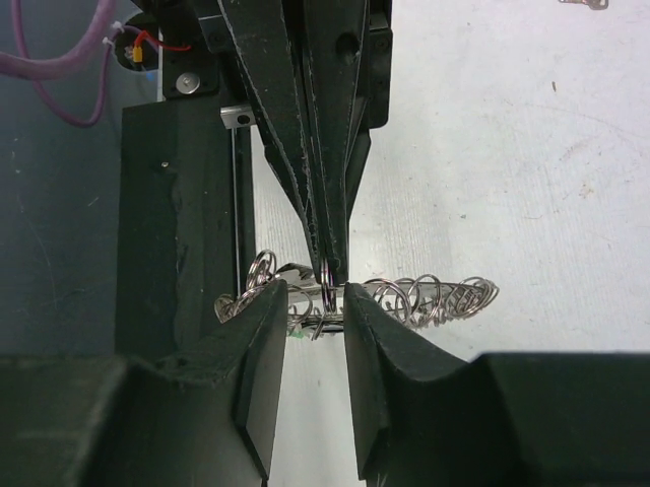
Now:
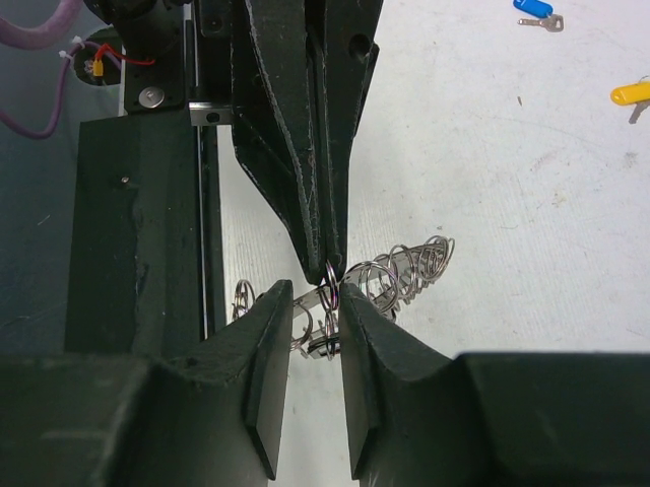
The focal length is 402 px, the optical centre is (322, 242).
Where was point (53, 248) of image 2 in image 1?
[102, 227]
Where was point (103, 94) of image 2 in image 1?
[143, 79]
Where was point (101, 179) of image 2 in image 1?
[142, 163]
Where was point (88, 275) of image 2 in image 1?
[134, 253]
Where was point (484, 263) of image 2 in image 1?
[506, 252]
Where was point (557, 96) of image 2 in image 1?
[594, 82]
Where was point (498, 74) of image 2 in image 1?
[533, 58]
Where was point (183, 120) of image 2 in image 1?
[218, 105]
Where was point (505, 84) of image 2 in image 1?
[539, 69]
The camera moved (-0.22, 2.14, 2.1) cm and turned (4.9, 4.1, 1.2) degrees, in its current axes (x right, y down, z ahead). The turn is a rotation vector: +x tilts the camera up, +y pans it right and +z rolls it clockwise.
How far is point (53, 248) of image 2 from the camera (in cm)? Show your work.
Same point in image 1: (102, 227)
Lens distortion: small
With the camera's turn undone = (102, 227) rotated by (-4.9, -4.1, -1.2) degrees = (63, 267)
Shift in y = 267 - 248 = 19 px
Pixels from centre = 267 - 242 = 25 px
Depth = (focal length * move down - pixels from centre * move ahead) / shift = (402 * 2.14 - 25 * 2.1) / 19 = (860.28 - 52.5) / 19 = 807.78 / 19 = 42.5 cm
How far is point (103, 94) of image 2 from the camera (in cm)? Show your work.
Same point in image 1: (143, 79)
Lens distortion: small
With the camera's turn undone = (143, 79) rotated by (-4.9, -4.1, -1.2) degrees = (110, 117)
Shift in y = 117 - 94 = 23 px
Pixels from centre = 117 - 242 = -125 px
Depth = (focal length * move down - pixels from centre * move ahead) / shift = (402 * 2.14 - (-125) * 2.1) / 23 = (860.28 - (-262.5)) / 23 = 1122.78 / 23 = 48.8 cm
